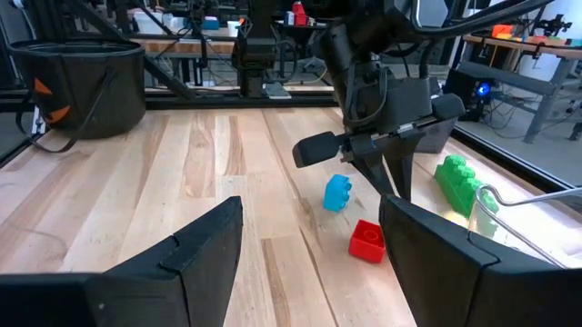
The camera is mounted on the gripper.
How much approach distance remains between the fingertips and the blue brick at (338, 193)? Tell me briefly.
The blue brick at (338, 193): 208 mm.
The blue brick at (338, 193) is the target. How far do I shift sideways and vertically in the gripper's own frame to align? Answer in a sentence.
Shift 46 mm right and 98 mm down.
